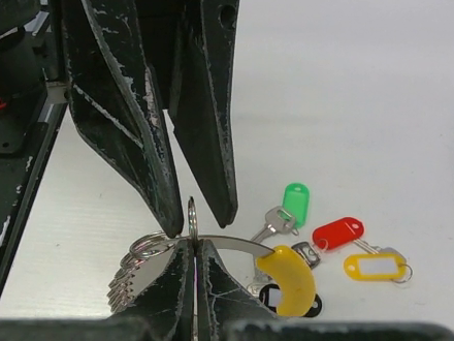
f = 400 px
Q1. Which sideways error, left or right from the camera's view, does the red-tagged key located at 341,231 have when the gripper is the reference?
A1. Right

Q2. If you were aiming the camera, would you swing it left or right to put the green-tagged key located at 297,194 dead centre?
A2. Right

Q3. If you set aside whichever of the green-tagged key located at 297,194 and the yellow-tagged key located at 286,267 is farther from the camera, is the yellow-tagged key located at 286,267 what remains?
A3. Yes

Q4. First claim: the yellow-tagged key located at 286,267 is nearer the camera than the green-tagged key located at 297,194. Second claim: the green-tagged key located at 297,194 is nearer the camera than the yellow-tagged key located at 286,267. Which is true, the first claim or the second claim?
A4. The first claim

